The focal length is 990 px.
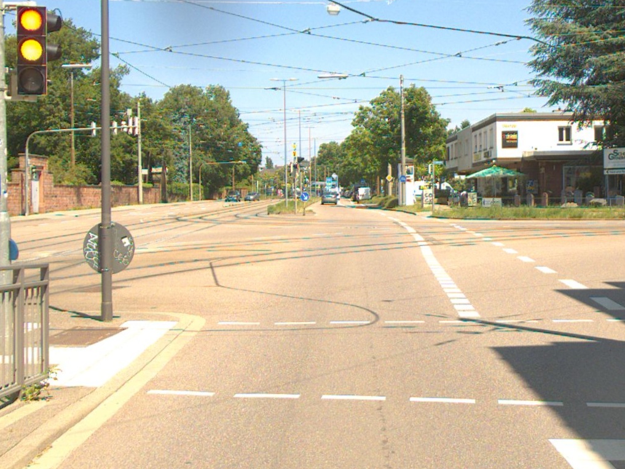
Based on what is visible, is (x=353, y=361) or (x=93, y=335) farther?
(x=93, y=335)

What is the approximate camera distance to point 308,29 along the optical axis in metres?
25.2

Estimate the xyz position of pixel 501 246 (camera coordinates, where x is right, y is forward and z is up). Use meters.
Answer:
(5.07, 26.40, -0.30)

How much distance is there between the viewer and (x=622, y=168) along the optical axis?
62.1 m

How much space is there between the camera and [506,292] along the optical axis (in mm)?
14847

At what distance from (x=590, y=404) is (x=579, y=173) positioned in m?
67.8

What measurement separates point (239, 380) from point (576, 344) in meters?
3.58

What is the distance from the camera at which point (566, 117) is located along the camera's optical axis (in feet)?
248

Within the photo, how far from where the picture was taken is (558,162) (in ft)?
239

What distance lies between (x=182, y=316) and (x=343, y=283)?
469cm

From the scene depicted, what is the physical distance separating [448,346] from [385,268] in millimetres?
9852

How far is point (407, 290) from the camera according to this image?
15.2 meters

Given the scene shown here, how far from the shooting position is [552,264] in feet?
65.5

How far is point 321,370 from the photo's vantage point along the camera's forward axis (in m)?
8.72

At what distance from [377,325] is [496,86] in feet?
94.1

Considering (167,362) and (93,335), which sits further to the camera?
(93,335)

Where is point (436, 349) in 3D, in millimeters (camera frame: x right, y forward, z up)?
(1216, 9747, -1076)

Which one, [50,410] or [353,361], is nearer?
[50,410]

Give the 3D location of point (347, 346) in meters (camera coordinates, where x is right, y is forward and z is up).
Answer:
(0.36, 10.05, -1.08)

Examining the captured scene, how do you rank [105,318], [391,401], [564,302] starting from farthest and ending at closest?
1. [564,302]
2. [105,318]
3. [391,401]

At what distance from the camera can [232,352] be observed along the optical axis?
32.1ft

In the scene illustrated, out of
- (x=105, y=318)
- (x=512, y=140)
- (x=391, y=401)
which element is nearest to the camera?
(x=391, y=401)

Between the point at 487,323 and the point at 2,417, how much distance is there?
6284 mm
